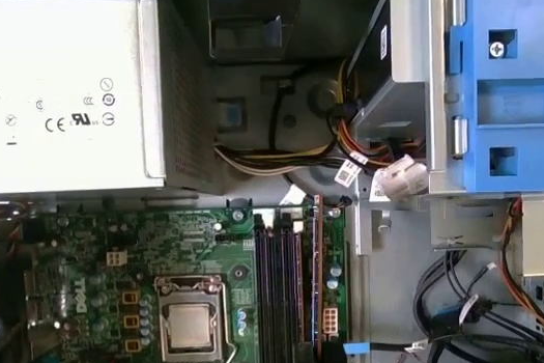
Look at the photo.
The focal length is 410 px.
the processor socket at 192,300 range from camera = 31 cm
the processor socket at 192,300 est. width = 5 cm
